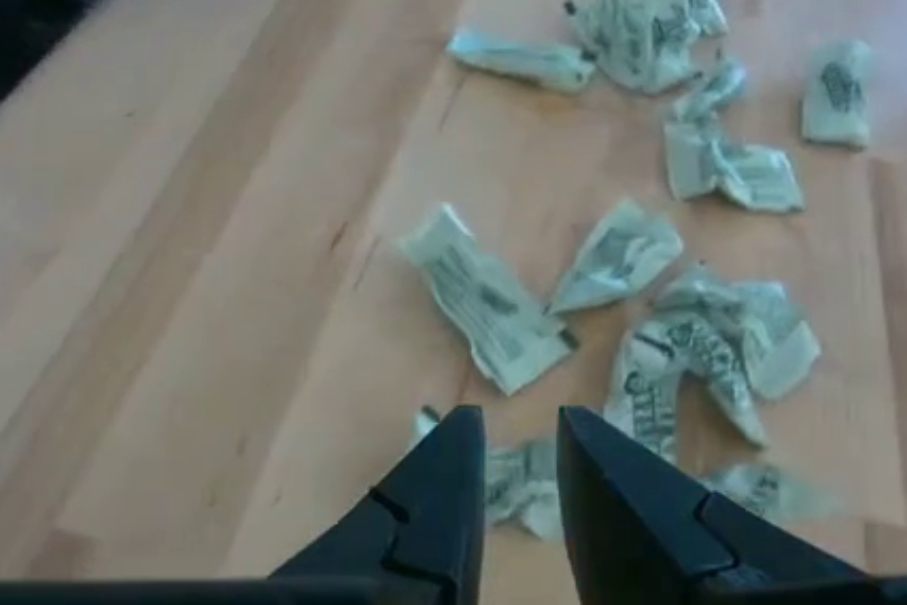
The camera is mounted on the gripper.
### Check whether the width of the pale paper sachet at (519, 338) is under 10 millimetres.
No.

### Work out how long the pale paper sachet at (519, 338) is. Use mm. Leave out the unit.
60

### distance camera the pale paper sachet at (519, 338)
Use mm. Leave out the unit.
207

